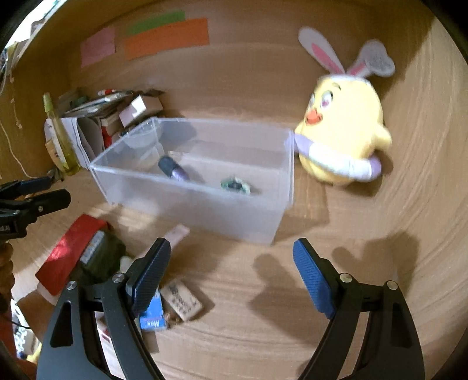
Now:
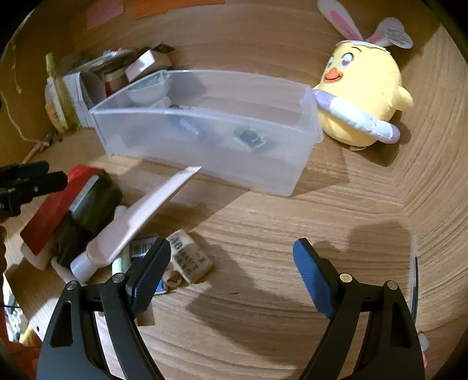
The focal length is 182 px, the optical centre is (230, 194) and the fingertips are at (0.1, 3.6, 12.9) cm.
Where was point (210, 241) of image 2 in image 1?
[200, 287]
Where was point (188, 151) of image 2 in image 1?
[180, 203]
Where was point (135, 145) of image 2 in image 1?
[132, 194]
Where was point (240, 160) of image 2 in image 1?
[226, 212]
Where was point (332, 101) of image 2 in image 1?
[310, 148]
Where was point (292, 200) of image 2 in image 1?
[272, 248]
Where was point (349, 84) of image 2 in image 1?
[329, 126]
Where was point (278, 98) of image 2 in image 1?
[262, 144]
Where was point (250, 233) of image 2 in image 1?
[234, 279]
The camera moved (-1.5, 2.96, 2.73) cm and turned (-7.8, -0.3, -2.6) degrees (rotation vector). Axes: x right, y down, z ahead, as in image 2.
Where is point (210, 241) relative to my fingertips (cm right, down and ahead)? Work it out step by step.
Match in image 1: (200, 287)
Lens distortion: too large to triangulate
Depth by eye ~ 14.5 cm
Right of the camera ~ -1.7 cm
Down from the camera ~ 3.9 cm
From the fingertips = (right, down, depth) - fingertips = (-1.7, 3.9, 14.5) - (0.1, 3.6, 12.9) = (-1.8, 0.3, 1.6) cm
Between the fingers? maybe
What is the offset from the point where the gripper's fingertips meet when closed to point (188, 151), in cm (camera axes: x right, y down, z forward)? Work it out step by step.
Match in image 1: (180, 203)
Lens distortion: too large to triangulate
Depth by eye ~ 17.1 cm
Right of the camera ~ -4.1 cm
Down from the camera ~ -4.2 cm
From the fingertips = (right, down, depth) - fingertips = (-4.1, -4.2, 17.1) - (0.1, 3.6, 12.9) = (-4.2, -7.8, 4.2) cm
Between the fingers? no
